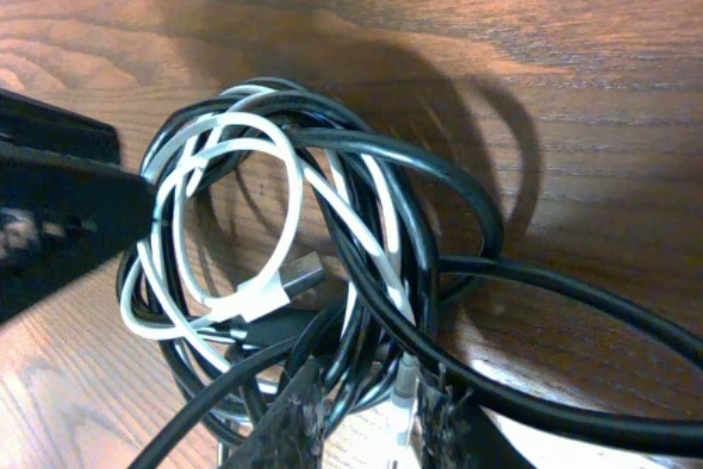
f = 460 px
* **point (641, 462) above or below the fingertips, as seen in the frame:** below
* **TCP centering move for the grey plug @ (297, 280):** 1.9 centimetres to the left, then 0.4 centimetres up
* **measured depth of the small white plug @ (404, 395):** 9.8 centimetres
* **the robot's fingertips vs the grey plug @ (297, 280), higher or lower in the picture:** lower
